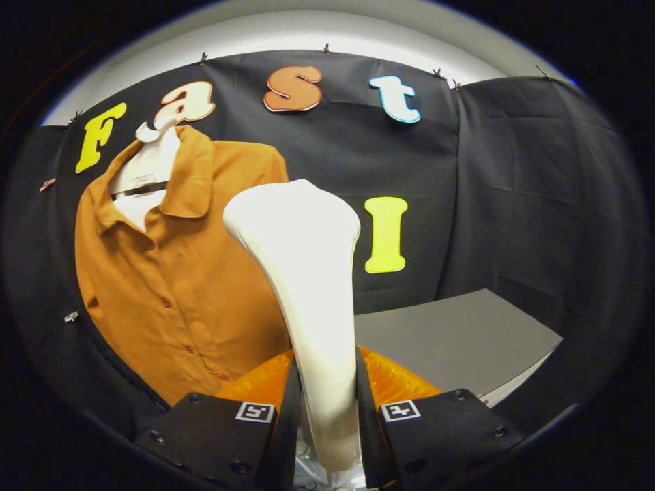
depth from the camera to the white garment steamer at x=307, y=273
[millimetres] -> 110 millimetres
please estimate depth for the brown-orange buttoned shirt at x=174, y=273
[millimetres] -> 247 millimetres
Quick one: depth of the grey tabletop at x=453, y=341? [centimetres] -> 32.2 centimetres
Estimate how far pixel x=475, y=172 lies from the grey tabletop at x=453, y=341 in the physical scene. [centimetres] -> 82.8 centimetres
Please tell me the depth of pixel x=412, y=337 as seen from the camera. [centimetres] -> 35.4 centimetres
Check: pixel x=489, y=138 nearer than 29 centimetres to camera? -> no
